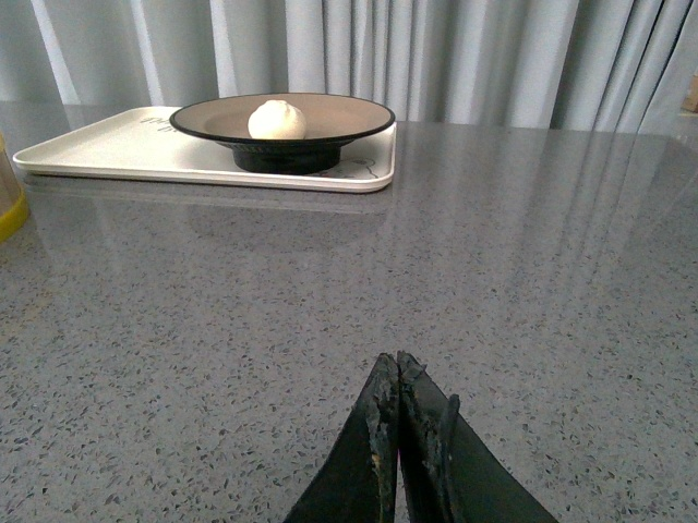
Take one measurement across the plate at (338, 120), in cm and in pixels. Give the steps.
True span ≈ 16.6 cm
Edges: (185, 133), (375, 133)
Span in pixels = 375 - 185 = 190 px
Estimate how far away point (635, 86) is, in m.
0.592
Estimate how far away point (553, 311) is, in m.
0.244
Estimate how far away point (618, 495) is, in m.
0.151
